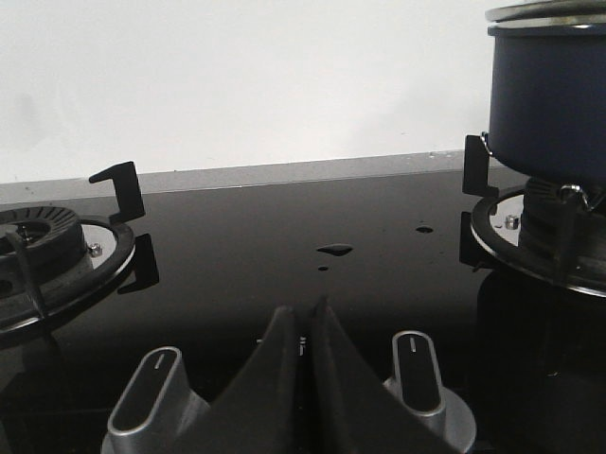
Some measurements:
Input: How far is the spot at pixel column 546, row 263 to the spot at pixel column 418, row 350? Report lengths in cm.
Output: About 16.3 cm.
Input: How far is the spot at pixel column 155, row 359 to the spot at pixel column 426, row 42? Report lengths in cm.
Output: About 46.5 cm.
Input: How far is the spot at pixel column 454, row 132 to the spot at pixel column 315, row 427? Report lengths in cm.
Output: About 51.9 cm.
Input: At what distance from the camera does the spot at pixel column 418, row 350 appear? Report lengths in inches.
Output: About 6.7 in.
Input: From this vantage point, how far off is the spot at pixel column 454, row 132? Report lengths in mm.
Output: About 560 mm.
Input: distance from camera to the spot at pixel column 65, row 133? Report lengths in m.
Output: About 0.578 m.
